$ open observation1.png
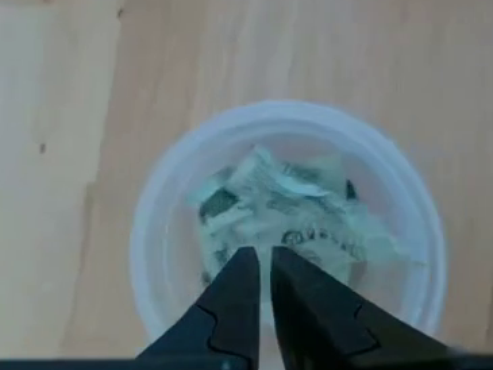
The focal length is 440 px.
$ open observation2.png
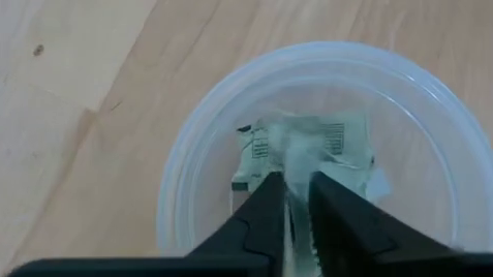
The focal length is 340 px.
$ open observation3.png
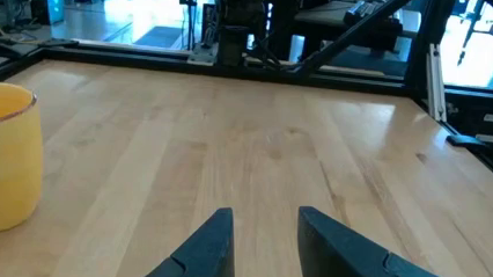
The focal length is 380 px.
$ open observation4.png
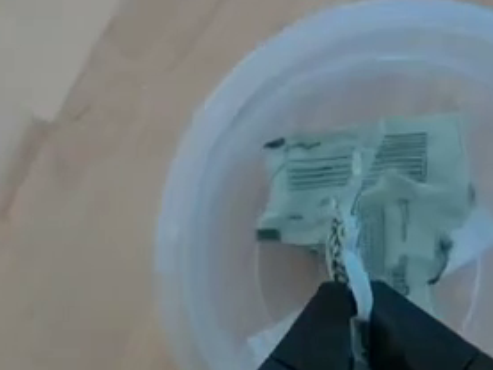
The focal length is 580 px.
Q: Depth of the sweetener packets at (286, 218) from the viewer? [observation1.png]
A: About 17.2 cm.
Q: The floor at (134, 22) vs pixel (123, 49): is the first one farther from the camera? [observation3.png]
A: Yes.
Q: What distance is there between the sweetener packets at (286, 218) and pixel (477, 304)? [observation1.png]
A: Somewhere around 8.5 cm.
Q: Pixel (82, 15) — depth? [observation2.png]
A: It's roughly 15.7 cm from the lens.
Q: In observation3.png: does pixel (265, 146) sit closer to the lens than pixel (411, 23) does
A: Yes.
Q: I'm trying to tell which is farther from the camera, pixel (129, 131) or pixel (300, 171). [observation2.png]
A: Pixel (129, 131) is farther.
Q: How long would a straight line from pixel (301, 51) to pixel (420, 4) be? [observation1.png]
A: Approximately 5.4 cm.
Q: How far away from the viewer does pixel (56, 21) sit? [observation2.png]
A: About 15.6 cm from the camera.
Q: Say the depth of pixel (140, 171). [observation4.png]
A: Pixel (140, 171) sits about 16.8 cm away.
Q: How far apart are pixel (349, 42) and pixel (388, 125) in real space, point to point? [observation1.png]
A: About 4.2 cm.
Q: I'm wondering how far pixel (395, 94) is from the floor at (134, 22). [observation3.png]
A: About 380.7 cm.
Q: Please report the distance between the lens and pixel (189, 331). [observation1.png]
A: I'd estimate 6.5 cm.
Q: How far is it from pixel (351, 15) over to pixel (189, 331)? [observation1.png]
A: They're about 17.7 cm apart.
